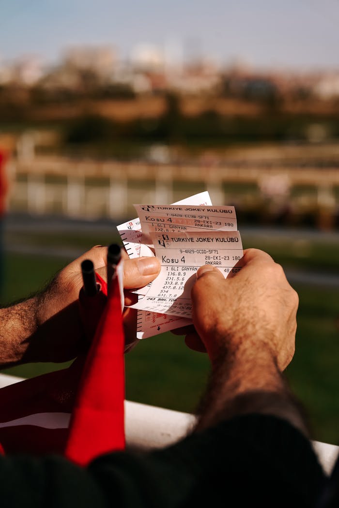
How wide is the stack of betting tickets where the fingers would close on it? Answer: 98 mm
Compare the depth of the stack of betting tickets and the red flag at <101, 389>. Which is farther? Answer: the stack of betting tickets
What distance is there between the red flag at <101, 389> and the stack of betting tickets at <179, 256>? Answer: 173 mm
